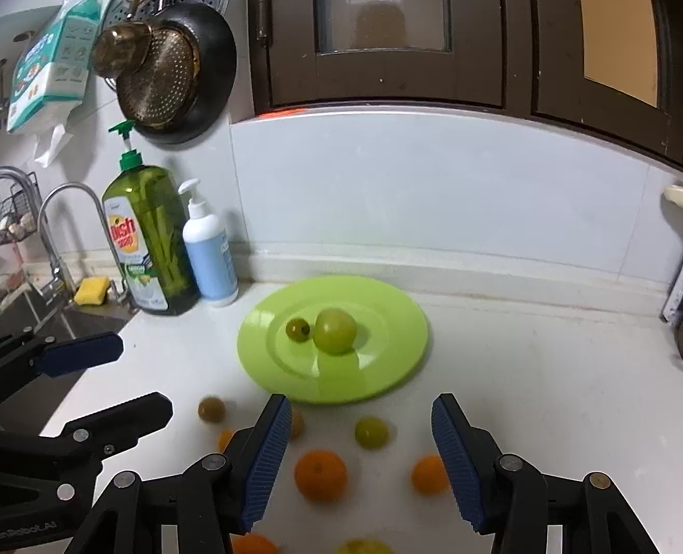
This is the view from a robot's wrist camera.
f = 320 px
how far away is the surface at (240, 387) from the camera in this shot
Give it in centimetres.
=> About 32.0 centimetres
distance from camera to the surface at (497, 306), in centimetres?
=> About 41.2 centimetres
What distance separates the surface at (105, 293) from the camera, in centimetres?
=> About 53.8 centimetres
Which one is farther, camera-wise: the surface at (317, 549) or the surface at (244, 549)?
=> The surface at (317, 549)
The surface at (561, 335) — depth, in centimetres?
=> About 34.9 centimetres
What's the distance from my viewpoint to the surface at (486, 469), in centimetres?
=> About 6.6 centimetres
